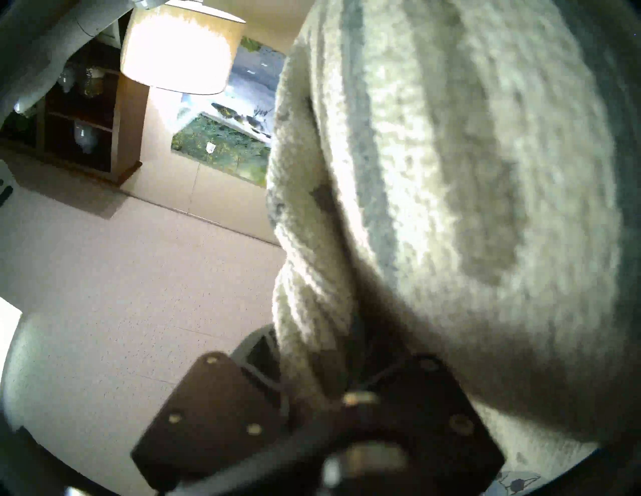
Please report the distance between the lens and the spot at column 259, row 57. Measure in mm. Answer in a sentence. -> From the lens, the spot at column 259, row 57 is about 1187 mm away.
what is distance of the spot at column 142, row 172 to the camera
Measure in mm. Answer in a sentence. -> The camera is separated from the spot at column 142, row 172 by 1602 mm.
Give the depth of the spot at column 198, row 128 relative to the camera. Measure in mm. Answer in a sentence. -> As far as I can tell, the spot at column 198, row 128 is 1422 mm from the camera.
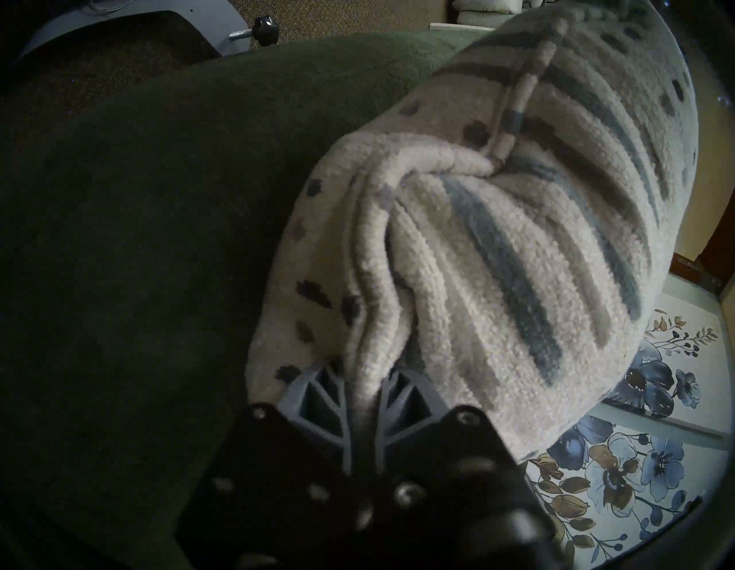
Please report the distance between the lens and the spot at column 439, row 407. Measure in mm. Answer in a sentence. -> From the lens, the spot at column 439, row 407 is about 77 mm away.
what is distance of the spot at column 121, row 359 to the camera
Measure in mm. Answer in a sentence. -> The camera is separated from the spot at column 121, row 359 by 95 mm.
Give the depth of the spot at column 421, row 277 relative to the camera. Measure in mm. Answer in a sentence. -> As far as I can tell, the spot at column 421, row 277 is 97 mm from the camera.
